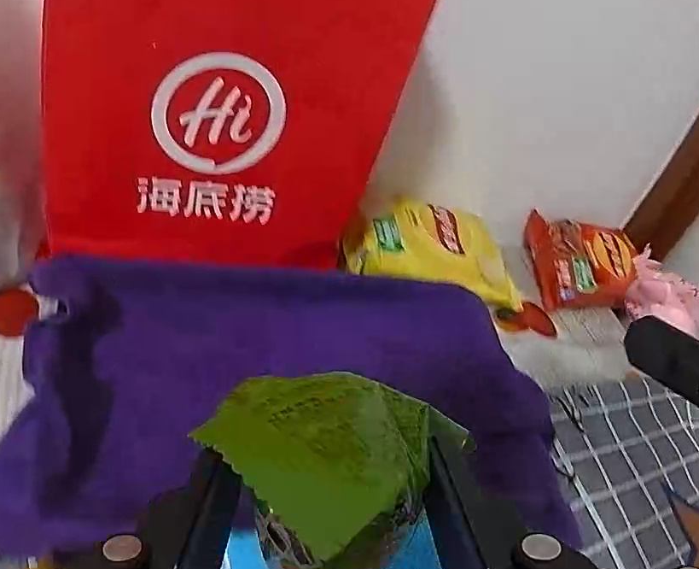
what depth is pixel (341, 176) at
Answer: About 0.364 meters
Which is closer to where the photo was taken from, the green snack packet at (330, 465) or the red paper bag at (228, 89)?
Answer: The green snack packet
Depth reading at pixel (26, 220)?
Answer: About 0.344 meters
